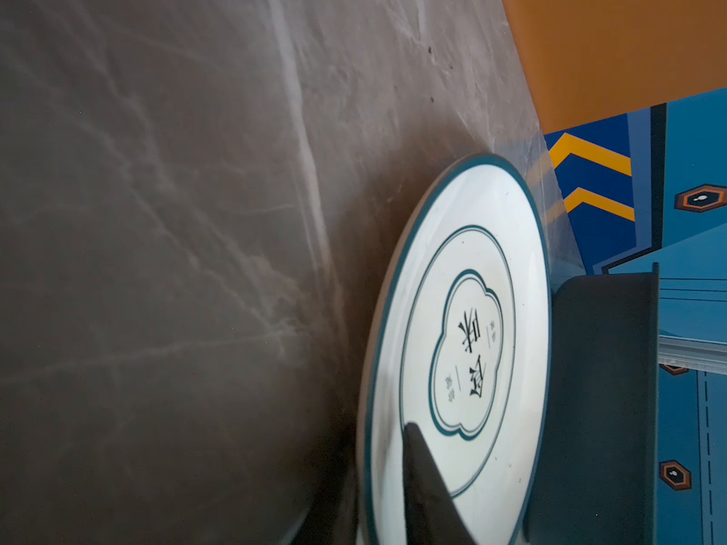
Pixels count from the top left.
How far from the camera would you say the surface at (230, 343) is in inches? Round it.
3 inches
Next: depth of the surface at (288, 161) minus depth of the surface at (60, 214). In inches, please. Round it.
1 inch
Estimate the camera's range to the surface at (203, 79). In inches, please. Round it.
3 inches
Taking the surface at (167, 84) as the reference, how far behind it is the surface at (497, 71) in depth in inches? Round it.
5 inches
